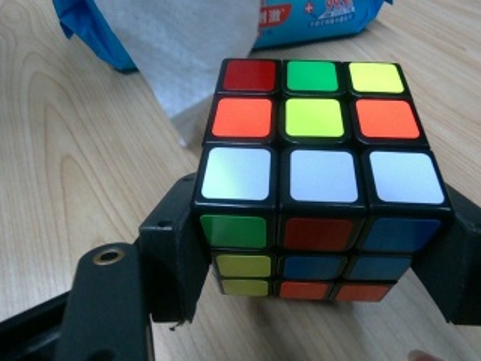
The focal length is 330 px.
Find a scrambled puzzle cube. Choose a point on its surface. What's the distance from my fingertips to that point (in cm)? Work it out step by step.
Where the fingertips would meet: at (300, 199), depth ~ 11.2 cm
Scrambled puzzle cube: at (322, 203), depth ~ 6.5 cm
Ahead = object depth - fingertip depth = 6.5 - 11.2 = -4.7 cm
Right of the fingertips ~ 0.1 cm
Down from the fingertips ~ -0.2 cm
Total distance = sqrt(ahead**2 + right**2 + down**2) = sqrt((-4.7)**2 + 0.1**2 + (-0.2)**2) = 4.7 cm
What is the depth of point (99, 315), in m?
0.050
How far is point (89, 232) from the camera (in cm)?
14.4
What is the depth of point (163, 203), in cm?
7.4
